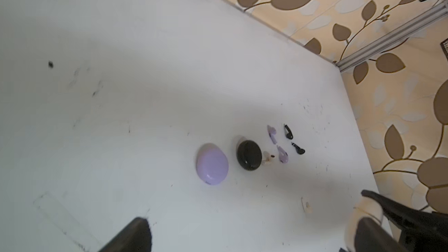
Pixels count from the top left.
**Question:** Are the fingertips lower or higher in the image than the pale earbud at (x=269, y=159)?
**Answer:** In the image, the fingertips appear lower than the pale earbud at (x=269, y=159).

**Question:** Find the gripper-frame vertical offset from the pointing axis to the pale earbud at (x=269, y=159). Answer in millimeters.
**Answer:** The gripper should go 204 mm down.

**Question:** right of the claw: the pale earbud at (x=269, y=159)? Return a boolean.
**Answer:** true

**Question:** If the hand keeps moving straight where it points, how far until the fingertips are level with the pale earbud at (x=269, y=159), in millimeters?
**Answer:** Estimated 285 mm.

